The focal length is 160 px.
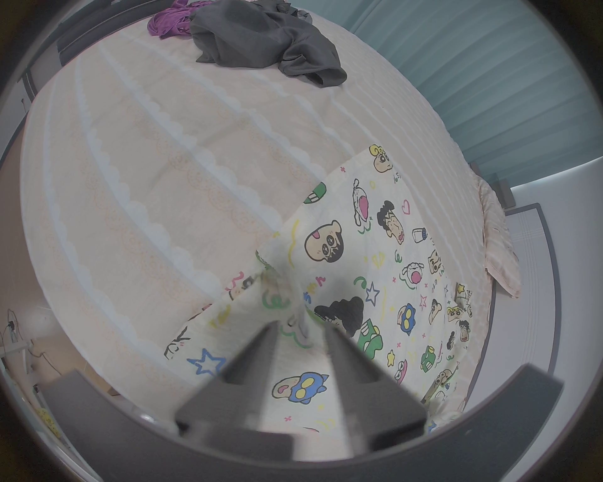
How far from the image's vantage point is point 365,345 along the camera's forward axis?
0.156 m

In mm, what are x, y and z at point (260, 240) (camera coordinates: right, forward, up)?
(-34, 138, 1)

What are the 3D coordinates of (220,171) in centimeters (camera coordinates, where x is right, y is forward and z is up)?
(-7.3, 13.4, 6.4)

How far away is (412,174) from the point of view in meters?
0.268

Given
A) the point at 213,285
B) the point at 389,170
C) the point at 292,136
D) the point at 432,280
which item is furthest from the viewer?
the point at 432,280

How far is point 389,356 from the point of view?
0.551ft

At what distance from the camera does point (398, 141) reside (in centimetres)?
27.5

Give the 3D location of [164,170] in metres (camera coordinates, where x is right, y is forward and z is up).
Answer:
(-0.122, 0.113, 0.063)

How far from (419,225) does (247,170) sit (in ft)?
0.871

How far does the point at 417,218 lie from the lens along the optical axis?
23.2cm

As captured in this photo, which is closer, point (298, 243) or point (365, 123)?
point (298, 243)

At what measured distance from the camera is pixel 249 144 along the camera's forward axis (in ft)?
0.486

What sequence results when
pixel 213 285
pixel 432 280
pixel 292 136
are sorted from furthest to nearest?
pixel 432 280 > pixel 292 136 > pixel 213 285

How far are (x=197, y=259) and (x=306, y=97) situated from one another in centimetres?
25.6

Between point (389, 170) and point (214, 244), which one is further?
point (389, 170)

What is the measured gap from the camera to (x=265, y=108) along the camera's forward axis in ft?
0.536

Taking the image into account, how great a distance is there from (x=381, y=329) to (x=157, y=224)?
0.841 feet

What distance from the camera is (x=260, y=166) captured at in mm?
149

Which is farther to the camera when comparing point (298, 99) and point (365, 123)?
point (365, 123)

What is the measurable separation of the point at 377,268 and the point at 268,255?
0.435 ft

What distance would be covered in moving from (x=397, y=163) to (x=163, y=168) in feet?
1.113

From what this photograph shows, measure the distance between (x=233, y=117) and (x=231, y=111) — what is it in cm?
1.0

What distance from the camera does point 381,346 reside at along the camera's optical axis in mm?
166
